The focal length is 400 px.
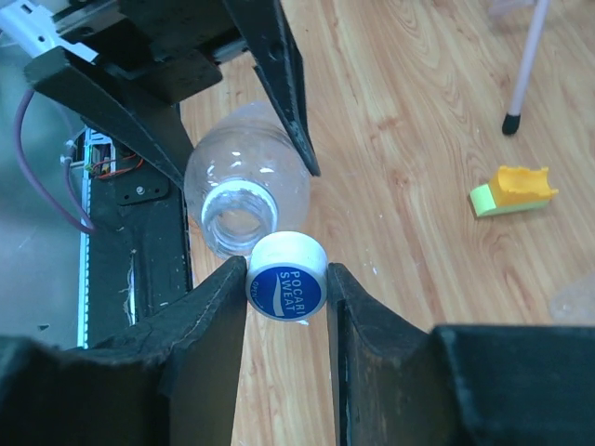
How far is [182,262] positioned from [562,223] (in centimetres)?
45.5

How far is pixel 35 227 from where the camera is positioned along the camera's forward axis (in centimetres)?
51.5

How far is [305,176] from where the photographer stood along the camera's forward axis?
0.20 m

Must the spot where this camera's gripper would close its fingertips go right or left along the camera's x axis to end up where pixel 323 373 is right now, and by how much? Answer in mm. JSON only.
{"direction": "right", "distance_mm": 31}

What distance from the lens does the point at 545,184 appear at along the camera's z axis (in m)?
0.45

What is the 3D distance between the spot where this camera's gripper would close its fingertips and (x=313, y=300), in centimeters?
2.0

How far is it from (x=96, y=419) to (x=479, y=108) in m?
0.59

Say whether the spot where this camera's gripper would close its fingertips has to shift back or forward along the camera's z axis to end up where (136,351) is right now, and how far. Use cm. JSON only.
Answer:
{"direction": "back", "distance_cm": 8.1}

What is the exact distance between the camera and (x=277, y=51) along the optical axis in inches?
7.32

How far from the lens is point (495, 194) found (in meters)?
0.45

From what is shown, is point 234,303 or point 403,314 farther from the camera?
point 403,314

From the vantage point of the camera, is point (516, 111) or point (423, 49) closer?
point (516, 111)

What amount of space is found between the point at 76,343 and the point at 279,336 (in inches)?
9.02

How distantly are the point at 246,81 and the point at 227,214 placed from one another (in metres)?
0.47

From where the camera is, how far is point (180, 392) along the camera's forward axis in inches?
2.93

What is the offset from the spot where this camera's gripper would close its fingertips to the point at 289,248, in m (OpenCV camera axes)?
(0.001, -0.009, -0.016)

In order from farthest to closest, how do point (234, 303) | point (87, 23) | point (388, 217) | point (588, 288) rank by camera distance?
1. point (388, 217)
2. point (588, 288)
3. point (87, 23)
4. point (234, 303)

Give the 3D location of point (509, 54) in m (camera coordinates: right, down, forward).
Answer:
(0.312, -0.248, 0.575)

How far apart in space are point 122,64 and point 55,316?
37.6cm

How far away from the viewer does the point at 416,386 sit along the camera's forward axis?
1.65 inches

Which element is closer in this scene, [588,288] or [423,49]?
[588,288]

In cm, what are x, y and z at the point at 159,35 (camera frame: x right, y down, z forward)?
(-6.3, -8.5, 18.1)

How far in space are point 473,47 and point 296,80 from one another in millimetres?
477

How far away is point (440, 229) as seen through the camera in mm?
474

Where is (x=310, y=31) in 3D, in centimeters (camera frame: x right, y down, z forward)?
(2.0, -30.2, 62.4)

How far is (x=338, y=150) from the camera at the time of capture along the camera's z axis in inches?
20.89

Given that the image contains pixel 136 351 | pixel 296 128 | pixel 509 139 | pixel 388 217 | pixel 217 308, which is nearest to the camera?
pixel 136 351
